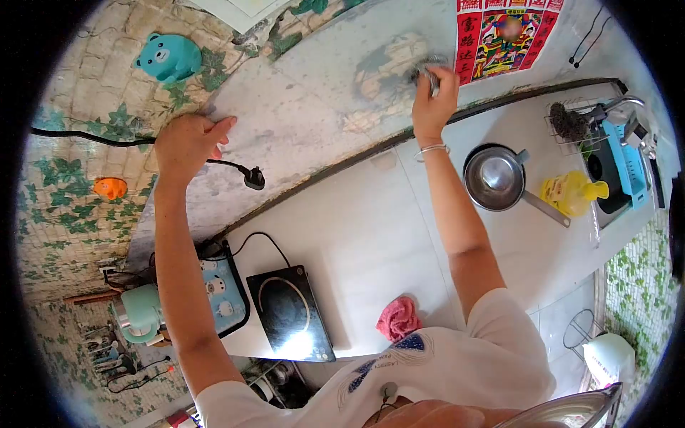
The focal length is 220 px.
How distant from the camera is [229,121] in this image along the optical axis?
23.8 centimetres

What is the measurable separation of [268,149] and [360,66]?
227 mm

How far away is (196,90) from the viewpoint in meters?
0.164

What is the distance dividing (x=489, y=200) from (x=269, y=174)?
511mm

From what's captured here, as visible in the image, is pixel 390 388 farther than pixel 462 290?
No

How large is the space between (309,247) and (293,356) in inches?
16.88

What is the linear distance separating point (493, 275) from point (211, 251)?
3.317ft

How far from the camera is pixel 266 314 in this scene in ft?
2.437

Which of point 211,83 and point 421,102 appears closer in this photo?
point 211,83

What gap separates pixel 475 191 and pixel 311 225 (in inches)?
19.43

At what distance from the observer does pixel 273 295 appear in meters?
0.710

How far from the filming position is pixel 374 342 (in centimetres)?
64.8

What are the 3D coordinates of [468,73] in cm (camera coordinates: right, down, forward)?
(22.4, -29.5, 29.9)

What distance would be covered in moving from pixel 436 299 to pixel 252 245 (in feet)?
2.323

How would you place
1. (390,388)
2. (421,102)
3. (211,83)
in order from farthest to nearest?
(421,102) > (390,388) > (211,83)

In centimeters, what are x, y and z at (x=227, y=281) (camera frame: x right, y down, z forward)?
(-52.0, 22.6, 79.8)

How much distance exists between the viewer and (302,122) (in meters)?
0.339

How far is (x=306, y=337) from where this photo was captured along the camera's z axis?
2.226 feet

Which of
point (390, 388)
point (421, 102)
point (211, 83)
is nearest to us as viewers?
point (211, 83)

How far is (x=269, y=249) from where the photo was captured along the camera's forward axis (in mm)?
826

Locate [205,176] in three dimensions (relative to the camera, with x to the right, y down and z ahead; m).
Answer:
(-0.288, -0.100, 0.358)

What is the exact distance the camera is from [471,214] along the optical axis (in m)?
0.311
